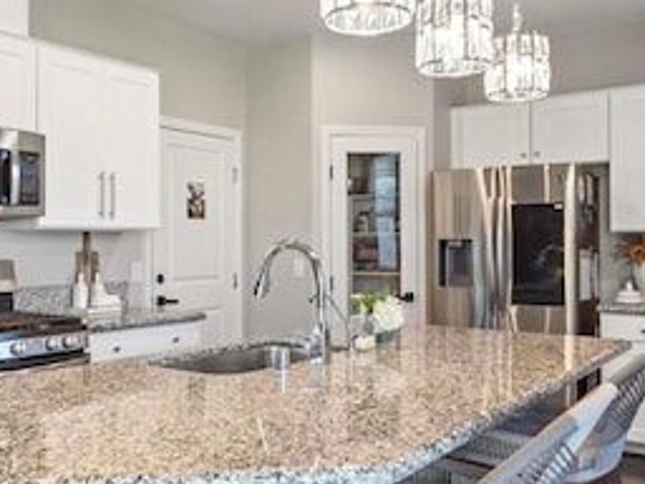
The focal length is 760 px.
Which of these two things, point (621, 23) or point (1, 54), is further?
point (621, 23)

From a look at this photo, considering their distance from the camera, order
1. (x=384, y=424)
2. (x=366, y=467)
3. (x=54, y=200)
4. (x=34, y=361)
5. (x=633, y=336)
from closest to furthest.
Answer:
(x=366, y=467) → (x=384, y=424) → (x=34, y=361) → (x=54, y=200) → (x=633, y=336)

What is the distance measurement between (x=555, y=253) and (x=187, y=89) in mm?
2546

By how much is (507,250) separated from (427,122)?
3.53ft

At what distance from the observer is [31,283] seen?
393 centimetres

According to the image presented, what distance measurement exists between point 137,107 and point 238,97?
1.36 meters

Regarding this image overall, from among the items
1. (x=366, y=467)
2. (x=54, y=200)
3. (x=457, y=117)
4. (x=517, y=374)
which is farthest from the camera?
(x=457, y=117)

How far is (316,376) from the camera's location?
79.5 inches

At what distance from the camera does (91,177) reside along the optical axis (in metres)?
3.89

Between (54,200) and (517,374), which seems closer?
(517,374)

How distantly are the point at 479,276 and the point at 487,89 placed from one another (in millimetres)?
2304

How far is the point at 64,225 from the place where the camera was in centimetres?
379

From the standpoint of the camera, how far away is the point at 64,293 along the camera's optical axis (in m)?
4.11

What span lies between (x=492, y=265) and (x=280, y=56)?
2017 millimetres

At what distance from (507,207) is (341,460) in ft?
12.8

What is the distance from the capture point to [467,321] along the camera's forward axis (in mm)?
5066

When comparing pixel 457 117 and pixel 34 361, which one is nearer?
pixel 34 361

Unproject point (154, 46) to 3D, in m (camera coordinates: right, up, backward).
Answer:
(-1.06, 1.22, -4.72)

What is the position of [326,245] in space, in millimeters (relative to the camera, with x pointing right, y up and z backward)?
(12, -26, -5172)

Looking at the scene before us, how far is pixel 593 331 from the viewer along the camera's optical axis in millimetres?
4782

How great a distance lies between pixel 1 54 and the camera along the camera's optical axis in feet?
11.3

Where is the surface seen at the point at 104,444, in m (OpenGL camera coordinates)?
(-0.38, -0.36, -1.31)

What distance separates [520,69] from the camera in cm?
280
